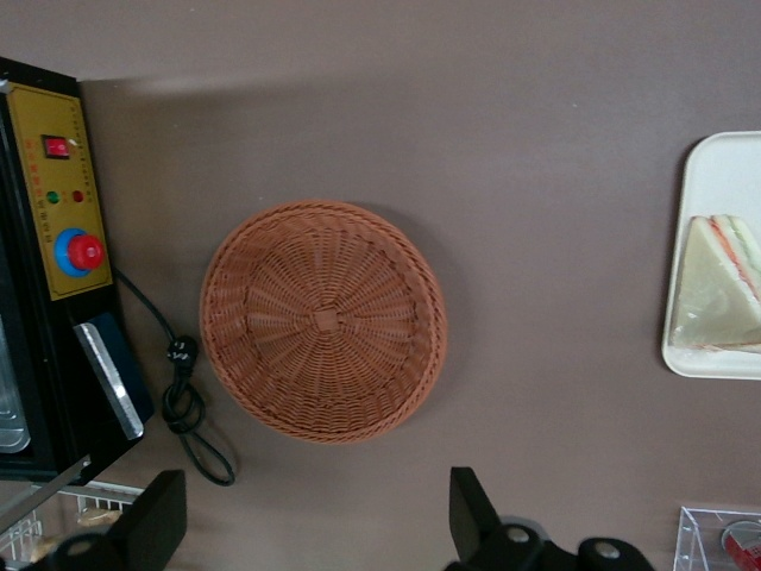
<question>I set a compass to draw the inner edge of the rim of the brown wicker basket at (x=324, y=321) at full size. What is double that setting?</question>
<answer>about 0.273 m</answer>
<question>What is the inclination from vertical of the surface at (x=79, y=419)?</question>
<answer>about 4°</answer>
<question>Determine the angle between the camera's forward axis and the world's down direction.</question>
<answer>about 15°</answer>
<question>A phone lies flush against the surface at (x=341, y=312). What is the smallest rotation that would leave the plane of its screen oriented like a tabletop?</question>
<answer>about 3°</answer>
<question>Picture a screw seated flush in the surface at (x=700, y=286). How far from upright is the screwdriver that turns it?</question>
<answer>about 0°</answer>
